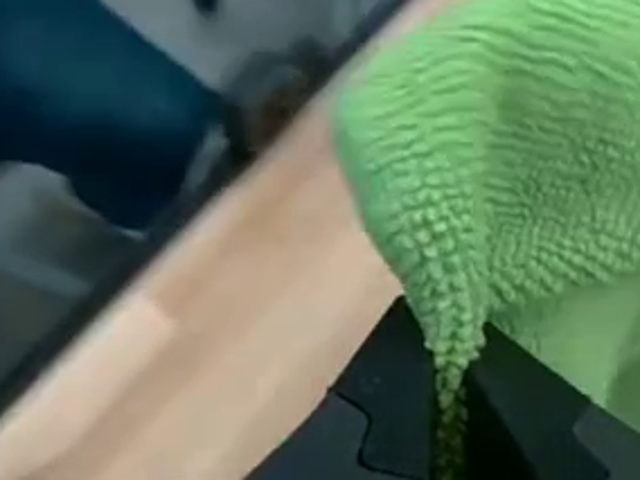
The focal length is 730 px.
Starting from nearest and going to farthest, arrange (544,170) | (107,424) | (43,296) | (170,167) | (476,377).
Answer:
(476,377) < (544,170) < (107,424) < (170,167) < (43,296)

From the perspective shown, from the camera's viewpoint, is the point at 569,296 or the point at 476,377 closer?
the point at 476,377

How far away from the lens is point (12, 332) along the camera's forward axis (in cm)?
125.3

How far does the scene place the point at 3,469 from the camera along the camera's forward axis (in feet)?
1.172

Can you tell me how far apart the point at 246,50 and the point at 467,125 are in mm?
1547

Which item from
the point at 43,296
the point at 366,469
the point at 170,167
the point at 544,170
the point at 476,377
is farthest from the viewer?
the point at 43,296

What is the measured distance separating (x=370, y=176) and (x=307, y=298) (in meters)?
0.306

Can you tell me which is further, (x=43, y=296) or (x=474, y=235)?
(x=43, y=296)

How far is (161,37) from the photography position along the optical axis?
1.605m

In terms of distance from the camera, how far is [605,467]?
0.199 ft

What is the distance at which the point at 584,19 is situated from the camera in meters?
0.100

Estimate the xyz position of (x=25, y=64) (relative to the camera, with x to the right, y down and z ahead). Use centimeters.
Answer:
(-31.1, -18.8, 78.5)

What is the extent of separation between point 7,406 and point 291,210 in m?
0.179

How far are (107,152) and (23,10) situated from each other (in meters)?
0.173

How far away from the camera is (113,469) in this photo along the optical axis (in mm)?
357

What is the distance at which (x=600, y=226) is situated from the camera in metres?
0.104

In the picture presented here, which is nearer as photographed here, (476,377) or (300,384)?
(476,377)

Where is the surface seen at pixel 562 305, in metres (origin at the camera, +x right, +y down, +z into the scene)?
(0.035, 0.009, 0.104)

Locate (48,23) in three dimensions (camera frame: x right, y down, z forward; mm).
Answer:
(-291, -234, 792)

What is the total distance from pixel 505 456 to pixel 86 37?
82.3 cm

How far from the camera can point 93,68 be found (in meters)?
0.805

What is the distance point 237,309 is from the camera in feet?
1.306
